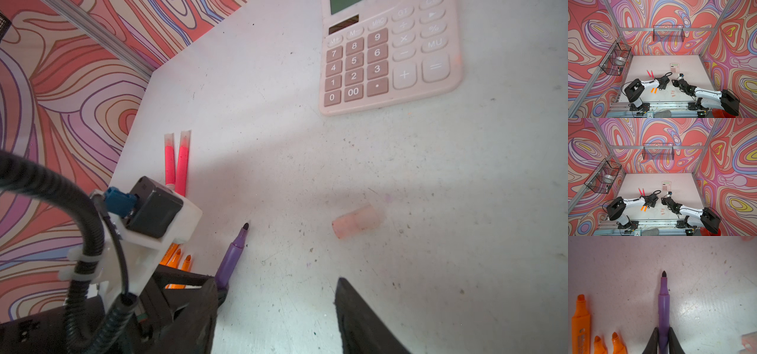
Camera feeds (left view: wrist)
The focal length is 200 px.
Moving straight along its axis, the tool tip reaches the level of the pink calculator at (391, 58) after 5.9 in.
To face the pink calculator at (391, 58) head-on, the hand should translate 4.5 in to the right and 3.8 in up.
